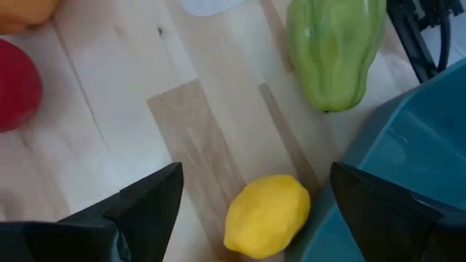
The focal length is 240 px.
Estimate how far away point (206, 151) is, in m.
0.196
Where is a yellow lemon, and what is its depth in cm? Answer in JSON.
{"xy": [266, 215], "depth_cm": 15.4}
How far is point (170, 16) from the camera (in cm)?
19.9
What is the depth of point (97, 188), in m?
0.186
